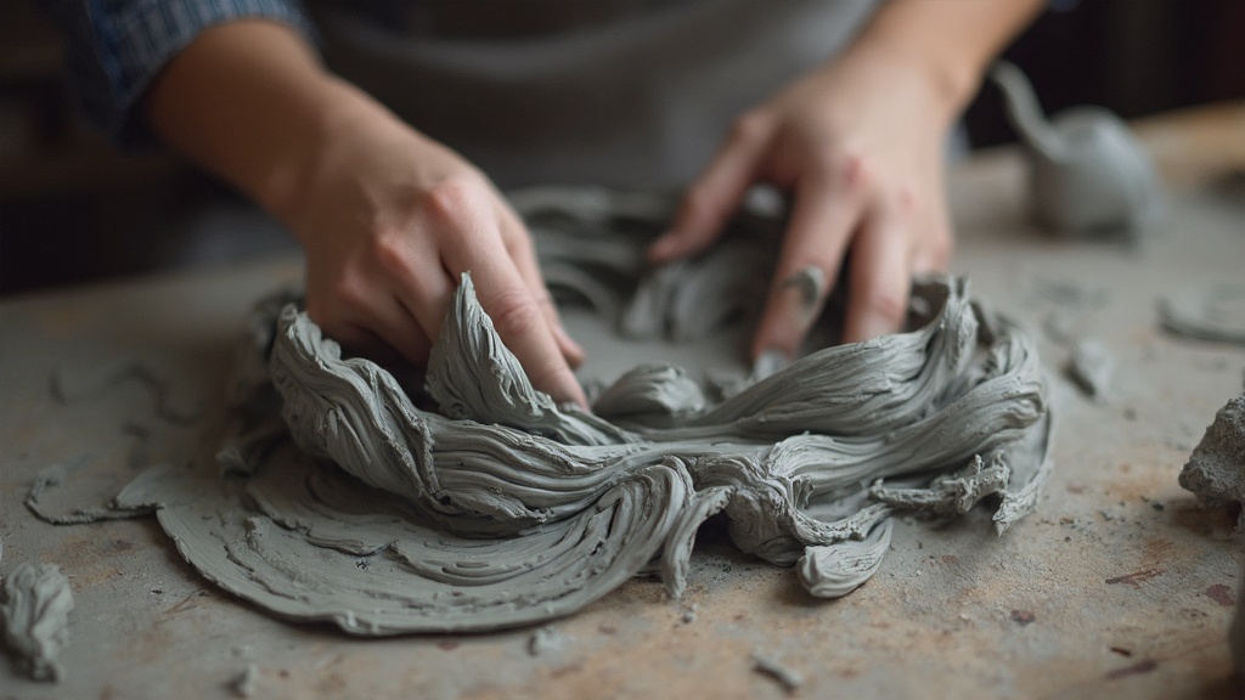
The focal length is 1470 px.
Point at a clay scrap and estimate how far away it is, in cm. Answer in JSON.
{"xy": [602, 475], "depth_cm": 59.6}
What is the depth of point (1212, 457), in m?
0.60
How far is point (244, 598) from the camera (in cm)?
57.0
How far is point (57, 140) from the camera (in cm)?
117.6
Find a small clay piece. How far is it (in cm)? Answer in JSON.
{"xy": [1081, 164], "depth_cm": 86.3}
